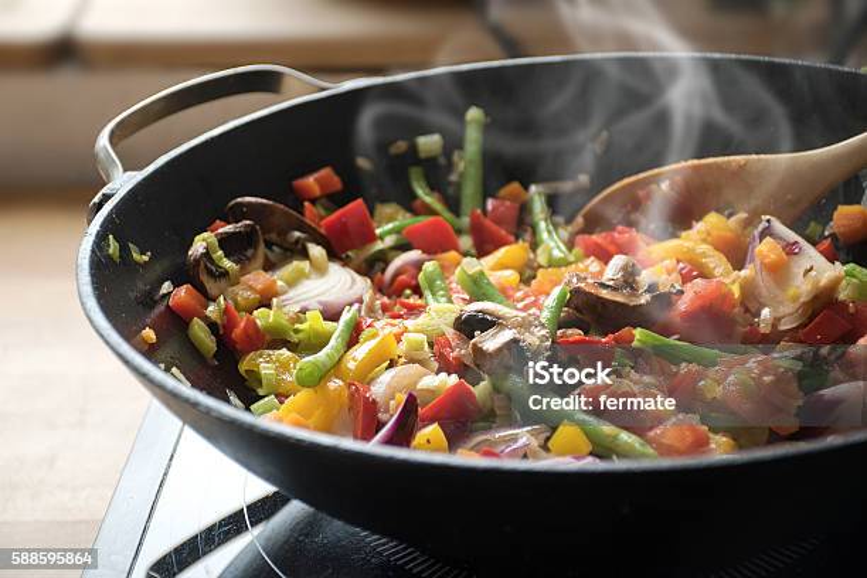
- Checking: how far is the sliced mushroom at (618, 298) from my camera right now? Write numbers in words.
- twenty-four inches
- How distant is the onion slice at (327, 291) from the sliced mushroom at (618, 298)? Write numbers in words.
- five inches
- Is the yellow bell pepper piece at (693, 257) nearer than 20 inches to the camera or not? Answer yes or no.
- no
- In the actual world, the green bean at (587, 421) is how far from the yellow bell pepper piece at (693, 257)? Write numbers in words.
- five inches
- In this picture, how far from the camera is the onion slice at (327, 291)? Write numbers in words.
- twenty-seven inches
